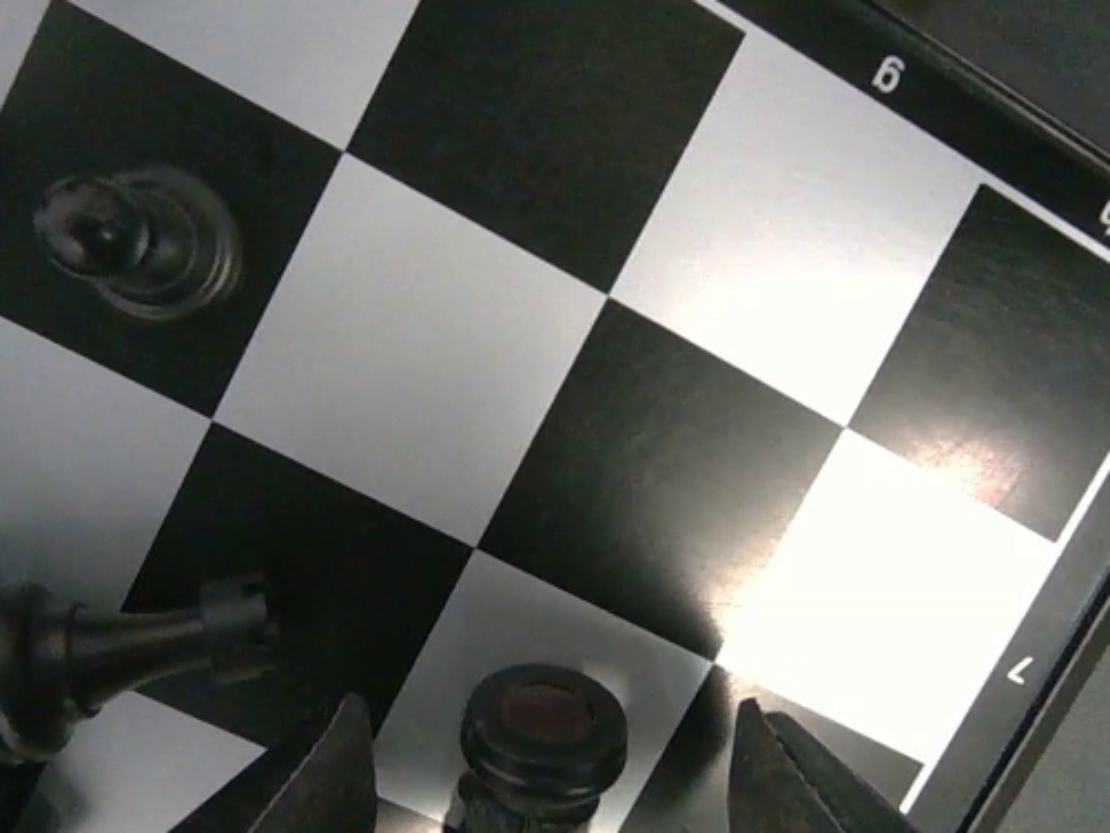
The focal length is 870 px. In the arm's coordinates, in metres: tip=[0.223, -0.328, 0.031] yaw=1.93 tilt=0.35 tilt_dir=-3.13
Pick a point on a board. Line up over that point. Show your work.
Board: at (683, 348)
Where the gripper would land: (555, 755)
Offset right in the picture ≈ 0.015 m
Offset up in the picture ≈ 0.045 m
Picture right, in the arm's axes = (cos(yaw), sin(yaw)) = (cos(1.93), sin(1.93)) = (-0.352, 0.936)
Picture up, in the arm's axes = (-sin(yaw), cos(yaw)) = (-0.936, -0.352)
Move = offset right · picture right + offset up · picture up = 0.015 · (-0.352, 0.936) + 0.045 · (-0.936, -0.352) = (-0.047, -0.002) m
Goal = tip + move = (0.223, -0.328) + (-0.047, -0.002) = (0.176, -0.330) m
Distance to move = √((-0.047)² + (-0.002)²) = 0.047 m
Lined up before the move (within 0.02 m)? 0.047 ≥ 0.02, so no
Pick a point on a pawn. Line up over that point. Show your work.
Pawn: at (151, 238)
Where the gripper would land: (555, 755)
Offset right in the picture ≈ -0.037 m
Offset up in the picture ≈ 0.053 m
Picture right, in the arm's axes = (cos(yaw), sin(yaw)) = (cos(1.93), sin(1.93)) = (-0.352, 0.936)
Picture up, in the arm's axes = (-sin(yaw), cos(yaw)) = (-0.936, -0.352)
Move = offset right · picture right + offset up · picture up = -0.037 · (-0.352, 0.936) + 0.053 · (-0.936, -0.352) = (-0.037, -0.053) m
Goal = tip + move = (0.223, -0.328) + (-0.037, -0.053) = (0.186, -0.381) m
Distance to move = √((-0.037)² + (-0.053)²) = 0.065 m
Lined up before the move (within 0.02 m)? 0.065 ≥ 0.02, so no
